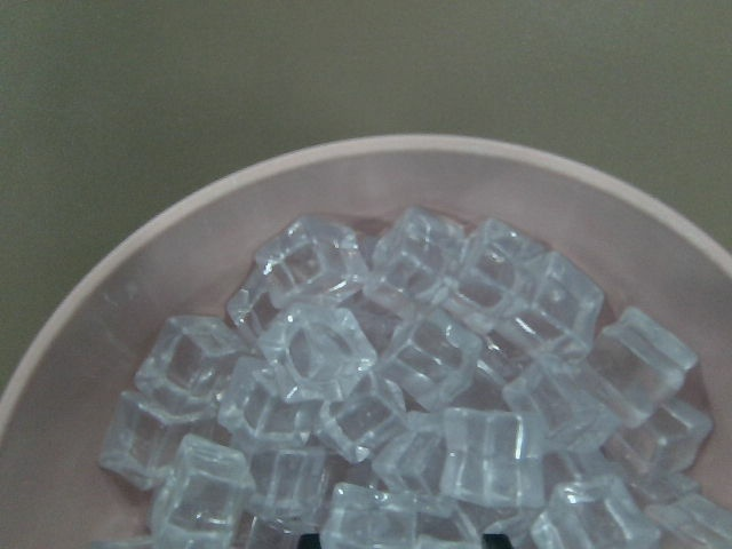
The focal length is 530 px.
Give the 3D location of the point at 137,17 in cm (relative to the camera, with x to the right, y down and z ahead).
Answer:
(-9.3, -10.6, 21.6)

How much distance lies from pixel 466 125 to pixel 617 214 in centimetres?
10.1

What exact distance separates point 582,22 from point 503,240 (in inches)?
4.92

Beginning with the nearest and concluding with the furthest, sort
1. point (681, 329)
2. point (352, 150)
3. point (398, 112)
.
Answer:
1. point (352, 150)
2. point (681, 329)
3. point (398, 112)

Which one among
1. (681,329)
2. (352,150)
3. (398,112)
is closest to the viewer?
(352,150)

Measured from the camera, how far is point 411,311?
15.0 cm

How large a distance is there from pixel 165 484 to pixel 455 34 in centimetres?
19.3

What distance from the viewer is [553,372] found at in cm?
14.9

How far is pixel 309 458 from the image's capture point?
15.6 cm

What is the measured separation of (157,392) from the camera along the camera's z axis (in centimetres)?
14.9

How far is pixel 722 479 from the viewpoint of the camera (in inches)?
5.84

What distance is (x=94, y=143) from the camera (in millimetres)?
215

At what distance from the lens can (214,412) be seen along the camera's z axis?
5.97 inches

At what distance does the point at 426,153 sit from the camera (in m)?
0.115

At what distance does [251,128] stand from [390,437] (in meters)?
0.134

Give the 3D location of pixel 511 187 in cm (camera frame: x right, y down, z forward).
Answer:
(3.5, -2.2, 12.8)

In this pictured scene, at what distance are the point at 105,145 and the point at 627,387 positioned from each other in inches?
8.17

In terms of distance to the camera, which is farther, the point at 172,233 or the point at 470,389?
the point at 470,389

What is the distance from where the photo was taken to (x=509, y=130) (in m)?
0.214

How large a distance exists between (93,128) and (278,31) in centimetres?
8.5

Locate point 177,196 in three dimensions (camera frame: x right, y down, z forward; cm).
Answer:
(-7.6, -3.3, 21.4)

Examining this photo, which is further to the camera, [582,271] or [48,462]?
[582,271]

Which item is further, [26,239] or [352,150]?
[26,239]
